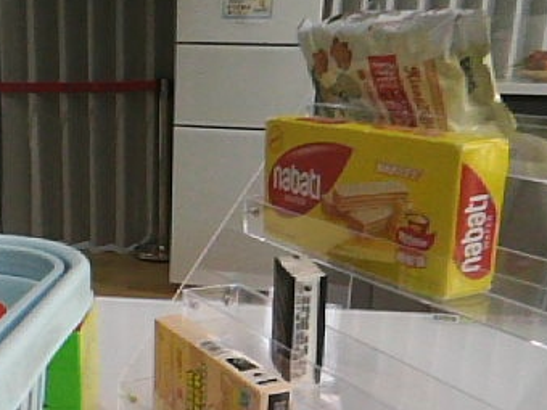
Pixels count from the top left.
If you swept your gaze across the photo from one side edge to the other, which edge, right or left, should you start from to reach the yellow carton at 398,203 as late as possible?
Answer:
Left
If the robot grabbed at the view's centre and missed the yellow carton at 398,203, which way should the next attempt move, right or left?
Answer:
Right
